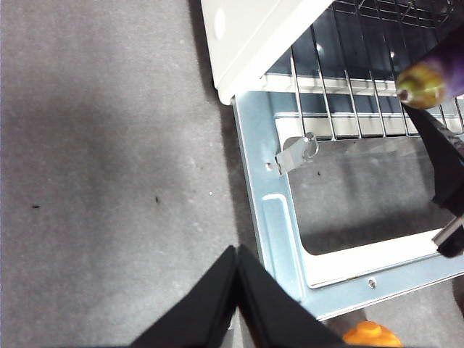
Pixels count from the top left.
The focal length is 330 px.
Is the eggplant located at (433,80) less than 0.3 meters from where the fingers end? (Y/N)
Y.
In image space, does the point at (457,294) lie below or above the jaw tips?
Below.
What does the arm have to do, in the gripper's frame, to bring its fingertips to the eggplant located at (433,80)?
Right by 0.130 meters / up by 0.053 meters / forward by 0.123 meters.
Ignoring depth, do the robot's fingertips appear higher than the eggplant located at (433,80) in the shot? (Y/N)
N.
